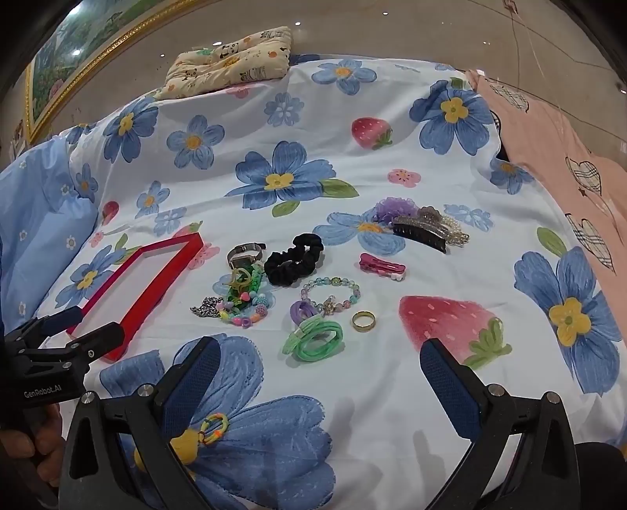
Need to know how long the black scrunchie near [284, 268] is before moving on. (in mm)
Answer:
87 millimetres
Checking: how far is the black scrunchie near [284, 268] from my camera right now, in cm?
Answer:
30.4 centimetres
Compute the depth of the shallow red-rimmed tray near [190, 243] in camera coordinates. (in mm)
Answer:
400 millimetres
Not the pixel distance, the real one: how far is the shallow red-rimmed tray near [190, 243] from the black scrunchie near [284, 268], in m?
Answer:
0.220 metres
